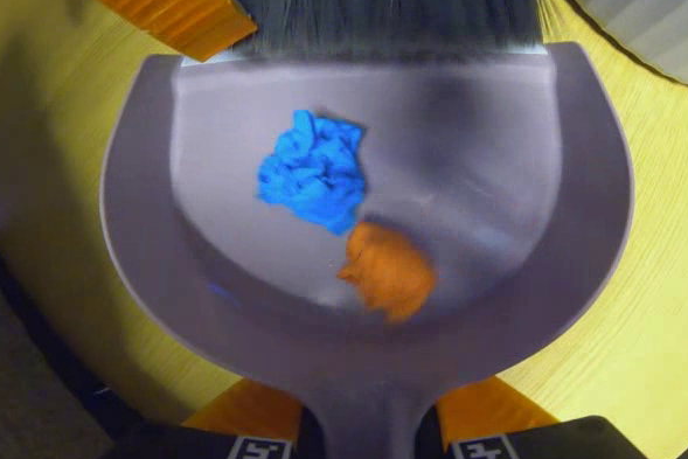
<question>Poking the pale grey plastic dustpan @ (491, 147) so it moves toward the image's vertical centre line: right or left side?</question>
<answer>right</answer>
<question>Which vertical rule-of-thirds line is the pale grey plastic dustpan @ (491, 147) farther from: right or left?</question>
<answer>left</answer>
